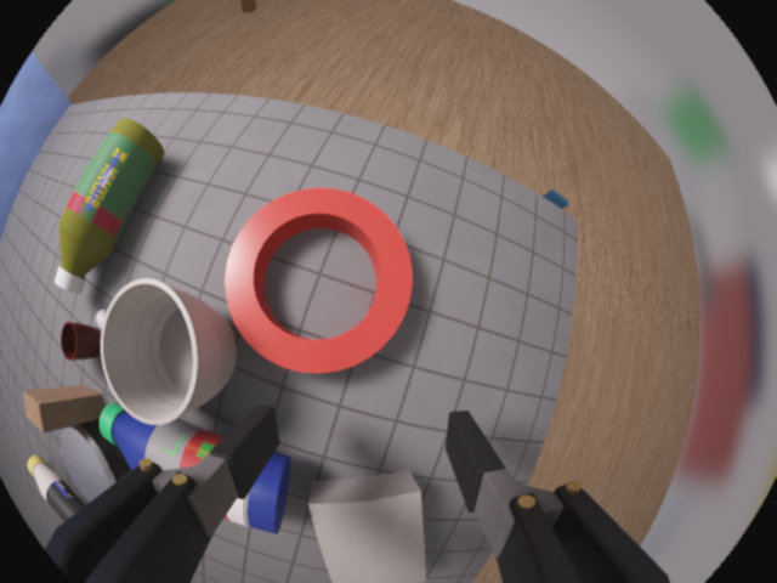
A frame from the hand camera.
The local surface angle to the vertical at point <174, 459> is 58°.
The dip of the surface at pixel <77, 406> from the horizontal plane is 90°.
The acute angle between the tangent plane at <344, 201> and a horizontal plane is 0°.
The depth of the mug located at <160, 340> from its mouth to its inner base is 2.1 in.
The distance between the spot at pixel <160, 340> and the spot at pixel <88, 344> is 3.2 in.
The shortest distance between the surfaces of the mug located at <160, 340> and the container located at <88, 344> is 1.9 in.
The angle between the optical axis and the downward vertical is 14°.
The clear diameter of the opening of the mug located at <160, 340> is 2.7 in.
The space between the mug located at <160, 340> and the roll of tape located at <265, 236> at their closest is 0.3 in.
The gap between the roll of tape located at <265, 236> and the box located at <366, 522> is 3.2 in.
